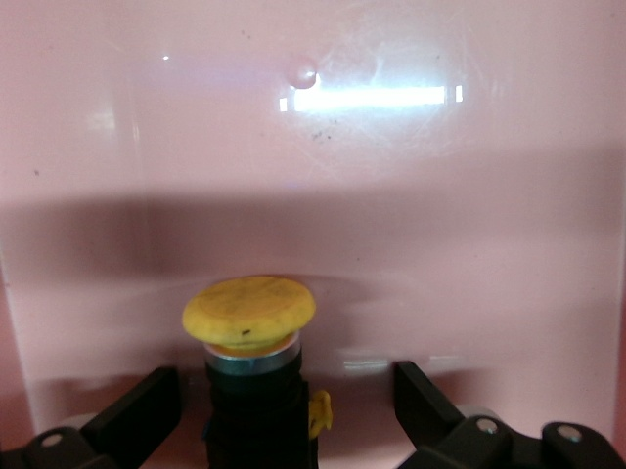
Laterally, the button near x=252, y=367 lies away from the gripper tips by 8 mm to the left.
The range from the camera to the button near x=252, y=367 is 112 mm.
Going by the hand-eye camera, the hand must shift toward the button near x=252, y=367 up.
